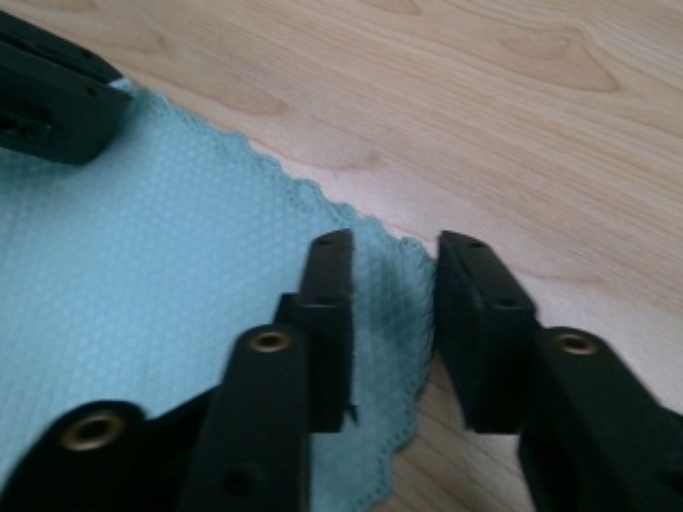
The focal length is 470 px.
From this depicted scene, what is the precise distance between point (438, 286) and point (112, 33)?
14.0 centimetres

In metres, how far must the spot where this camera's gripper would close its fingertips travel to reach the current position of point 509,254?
0.03

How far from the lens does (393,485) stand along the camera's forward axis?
0.09 metres

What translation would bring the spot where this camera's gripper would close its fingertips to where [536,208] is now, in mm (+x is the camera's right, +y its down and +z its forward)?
(39, -19, 9)

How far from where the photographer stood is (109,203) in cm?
11.7

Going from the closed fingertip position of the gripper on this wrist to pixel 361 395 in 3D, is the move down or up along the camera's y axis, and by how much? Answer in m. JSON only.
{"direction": "down", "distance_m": 0.021}

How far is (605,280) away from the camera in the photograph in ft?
0.37

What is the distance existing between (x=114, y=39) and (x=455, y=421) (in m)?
0.16

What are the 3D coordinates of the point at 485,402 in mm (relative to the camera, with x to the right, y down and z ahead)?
(23, 23, 72)

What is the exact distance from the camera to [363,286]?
98 millimetres

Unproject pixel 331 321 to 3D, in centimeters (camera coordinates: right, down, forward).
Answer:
(-0.1, 1.0, 7.1)

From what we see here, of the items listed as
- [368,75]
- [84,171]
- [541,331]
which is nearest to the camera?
[541,331]

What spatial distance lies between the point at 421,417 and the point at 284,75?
0.350 feet

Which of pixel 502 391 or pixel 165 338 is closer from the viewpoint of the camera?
pixel 502 391

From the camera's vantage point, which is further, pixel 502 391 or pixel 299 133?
pixel 299 133

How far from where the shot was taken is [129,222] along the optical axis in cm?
11.5

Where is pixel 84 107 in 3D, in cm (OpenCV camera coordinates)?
(-6.5, -3.7, 11.8)

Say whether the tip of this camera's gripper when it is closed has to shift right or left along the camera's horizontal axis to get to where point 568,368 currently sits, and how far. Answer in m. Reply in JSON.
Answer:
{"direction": "right", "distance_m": 0.018}

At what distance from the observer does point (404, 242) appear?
4.39 inches

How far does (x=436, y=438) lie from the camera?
100 mm

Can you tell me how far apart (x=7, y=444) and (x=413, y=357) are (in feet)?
0.26

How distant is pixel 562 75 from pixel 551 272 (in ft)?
0.22

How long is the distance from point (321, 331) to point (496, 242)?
0.211 feet

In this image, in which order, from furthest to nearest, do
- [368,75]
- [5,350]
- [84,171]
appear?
1. [368,75]
2. [84,171]
3. [5,350]

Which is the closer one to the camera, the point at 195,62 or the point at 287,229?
the point at 287,229

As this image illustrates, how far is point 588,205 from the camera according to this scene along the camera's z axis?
120mm

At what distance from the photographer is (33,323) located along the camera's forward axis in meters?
0.10
